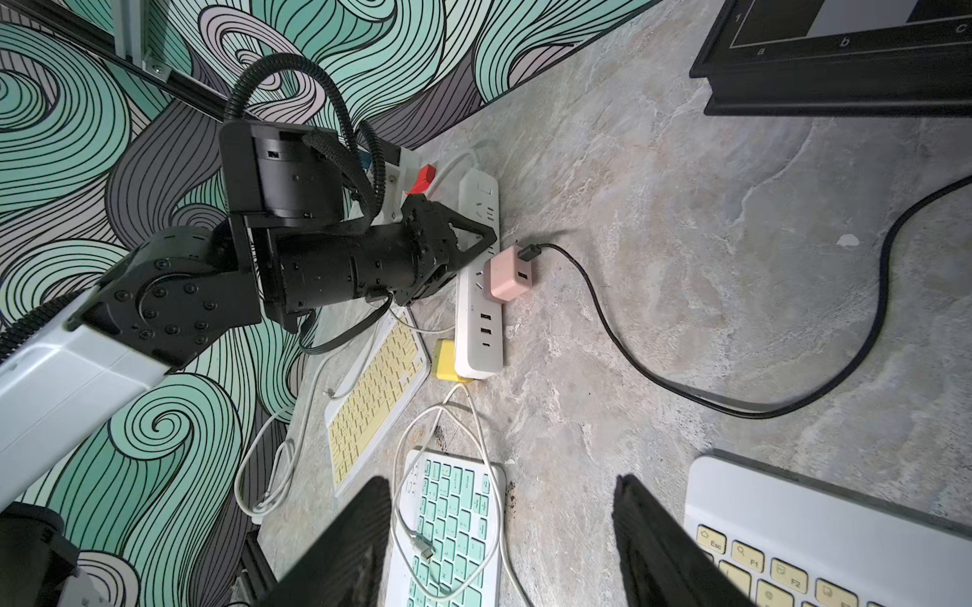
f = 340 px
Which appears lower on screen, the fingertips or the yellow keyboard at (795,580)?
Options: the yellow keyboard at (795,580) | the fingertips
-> the yellow keyboard at (795,580)
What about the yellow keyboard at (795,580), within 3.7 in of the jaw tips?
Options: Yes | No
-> No
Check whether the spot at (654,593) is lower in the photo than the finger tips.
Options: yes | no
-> yes
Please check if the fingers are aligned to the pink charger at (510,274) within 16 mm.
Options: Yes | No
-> No
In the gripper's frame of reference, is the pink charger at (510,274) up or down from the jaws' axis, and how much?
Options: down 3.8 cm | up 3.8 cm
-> down 3.8 cm
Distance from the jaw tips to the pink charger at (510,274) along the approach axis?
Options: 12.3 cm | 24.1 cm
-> 24.1 cm
